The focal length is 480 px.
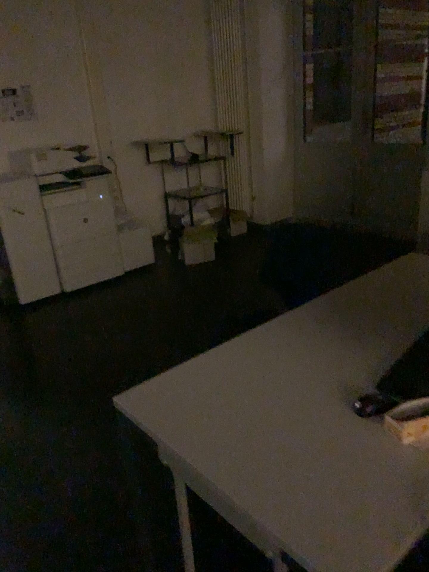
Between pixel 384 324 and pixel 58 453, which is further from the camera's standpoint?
pixel 58 453

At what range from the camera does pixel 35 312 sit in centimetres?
382

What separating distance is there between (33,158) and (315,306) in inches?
119

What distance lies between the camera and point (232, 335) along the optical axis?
8.07 feet

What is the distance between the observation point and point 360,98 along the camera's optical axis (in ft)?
15.2

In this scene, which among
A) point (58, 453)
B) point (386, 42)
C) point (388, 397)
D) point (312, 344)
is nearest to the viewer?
point (388, 397)

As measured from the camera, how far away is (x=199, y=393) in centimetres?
131

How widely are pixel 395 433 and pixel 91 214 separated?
3.42m

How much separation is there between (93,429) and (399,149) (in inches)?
148

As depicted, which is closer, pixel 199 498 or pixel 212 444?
pixel 212 444

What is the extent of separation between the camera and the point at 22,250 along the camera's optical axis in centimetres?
380

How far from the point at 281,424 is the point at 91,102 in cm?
425

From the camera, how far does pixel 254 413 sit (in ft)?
3.99

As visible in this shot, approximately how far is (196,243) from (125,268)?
0.72 m

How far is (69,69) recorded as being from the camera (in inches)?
174

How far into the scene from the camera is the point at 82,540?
1760 millimetres

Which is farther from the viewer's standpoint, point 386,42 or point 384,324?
point 386,42

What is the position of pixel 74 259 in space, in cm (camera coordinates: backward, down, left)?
(-407, -17, 119)

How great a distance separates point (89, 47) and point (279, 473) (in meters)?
4.52

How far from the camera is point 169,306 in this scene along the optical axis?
3643mm

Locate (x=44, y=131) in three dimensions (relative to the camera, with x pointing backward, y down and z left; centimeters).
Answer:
(-438, -135, 154)

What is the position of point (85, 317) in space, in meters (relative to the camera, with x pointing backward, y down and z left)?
(-3.61, 0.28, 0.97)

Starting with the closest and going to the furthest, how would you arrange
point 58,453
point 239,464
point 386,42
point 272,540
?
1. point 272,540
2. point 239,464
3. point 58,453
4. point 386,42
